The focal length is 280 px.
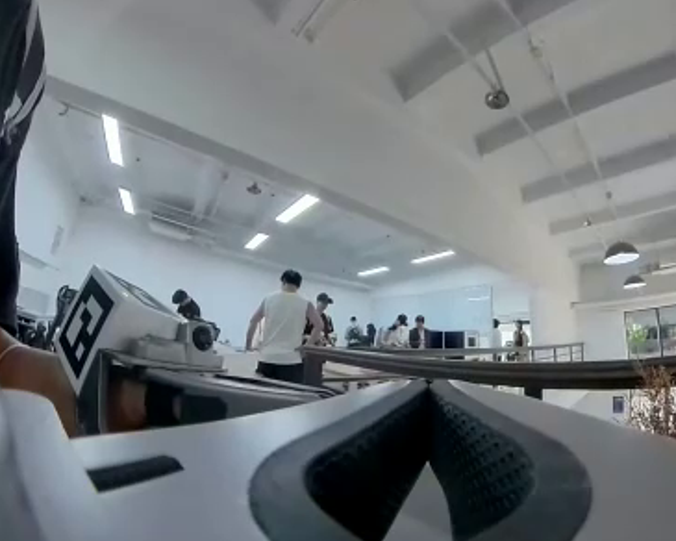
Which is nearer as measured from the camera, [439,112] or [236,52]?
[236,52]

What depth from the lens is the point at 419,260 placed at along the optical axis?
19.207ft

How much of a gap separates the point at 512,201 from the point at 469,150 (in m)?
1.416

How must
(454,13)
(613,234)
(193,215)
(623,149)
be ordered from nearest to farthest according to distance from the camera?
(454,13) < (623,149) < (613,234) < (193,215)

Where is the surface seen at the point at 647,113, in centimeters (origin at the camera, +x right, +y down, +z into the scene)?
(370.0, -201.9, 176.7)

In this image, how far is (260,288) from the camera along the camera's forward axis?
292.42 inches

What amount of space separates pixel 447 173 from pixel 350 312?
4.169 metres

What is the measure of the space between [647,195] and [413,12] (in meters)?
5.210

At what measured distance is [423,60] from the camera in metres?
2.329

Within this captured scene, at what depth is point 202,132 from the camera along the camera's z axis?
5.899 feet

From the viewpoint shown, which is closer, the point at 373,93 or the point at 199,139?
the point at 199,139

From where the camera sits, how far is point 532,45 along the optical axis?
1.433 m

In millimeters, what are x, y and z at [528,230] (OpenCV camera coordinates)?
(3455, -724, 4294)

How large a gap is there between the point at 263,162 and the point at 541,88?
305.7 cm

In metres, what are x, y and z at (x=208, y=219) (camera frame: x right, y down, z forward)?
(-3.109, -1.148, 6.773)

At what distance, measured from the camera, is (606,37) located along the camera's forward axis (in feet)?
4.373

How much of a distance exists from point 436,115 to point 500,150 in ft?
3.911

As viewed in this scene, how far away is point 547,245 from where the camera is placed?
4774 millimetres

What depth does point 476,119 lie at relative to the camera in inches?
118.39

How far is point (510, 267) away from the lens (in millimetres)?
3771

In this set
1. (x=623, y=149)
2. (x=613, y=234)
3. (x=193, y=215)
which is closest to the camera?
(x=623, y=149)

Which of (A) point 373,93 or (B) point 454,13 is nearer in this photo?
(B) point 454,13

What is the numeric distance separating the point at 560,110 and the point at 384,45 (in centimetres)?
225.9
